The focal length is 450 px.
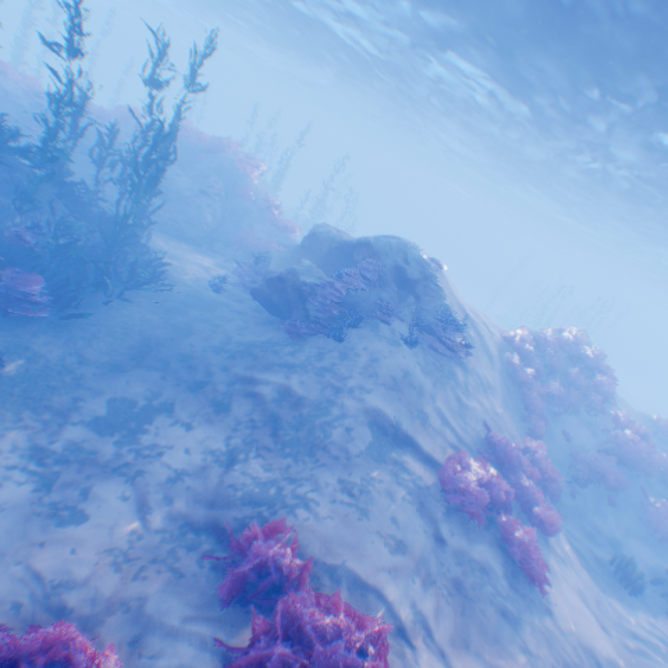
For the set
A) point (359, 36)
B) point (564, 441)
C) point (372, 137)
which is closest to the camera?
point (564, 441)

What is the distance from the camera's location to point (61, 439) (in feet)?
28.7

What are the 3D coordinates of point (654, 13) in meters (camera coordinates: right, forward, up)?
(8.00, 9.97, 8.00)

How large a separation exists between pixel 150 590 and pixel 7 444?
3.72 m

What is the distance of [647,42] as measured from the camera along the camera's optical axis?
437 inches

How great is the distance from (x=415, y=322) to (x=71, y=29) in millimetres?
10971

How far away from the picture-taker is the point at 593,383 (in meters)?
18.0

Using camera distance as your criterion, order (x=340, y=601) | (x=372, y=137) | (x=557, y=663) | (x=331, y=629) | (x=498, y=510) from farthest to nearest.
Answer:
1. (x=372, y=137)
2. (x=498, y=510)
3. (x=557, y=663)
4. (x=340, y=601)
5. (x=331, y=629)

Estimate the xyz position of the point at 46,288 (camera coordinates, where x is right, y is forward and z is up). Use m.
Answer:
(-6.65, 11.13, 1.10)

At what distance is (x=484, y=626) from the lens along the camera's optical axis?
7.98 m

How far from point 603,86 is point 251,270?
1425cm

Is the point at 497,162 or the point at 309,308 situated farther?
the point at 497,162

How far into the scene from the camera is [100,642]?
244 inches

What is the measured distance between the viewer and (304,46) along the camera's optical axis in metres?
31.7

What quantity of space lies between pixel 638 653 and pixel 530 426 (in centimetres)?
661

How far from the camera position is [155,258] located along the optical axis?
15047 mm

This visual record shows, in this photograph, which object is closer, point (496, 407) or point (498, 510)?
point (498, 510)

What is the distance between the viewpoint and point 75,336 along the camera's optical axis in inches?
425

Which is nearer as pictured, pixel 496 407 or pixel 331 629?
pixel 331 629

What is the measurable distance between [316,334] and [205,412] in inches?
146

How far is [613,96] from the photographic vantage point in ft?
48.6

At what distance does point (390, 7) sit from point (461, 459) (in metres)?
18.2

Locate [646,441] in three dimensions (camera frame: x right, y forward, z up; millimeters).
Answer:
(12199, 16397, -4180)
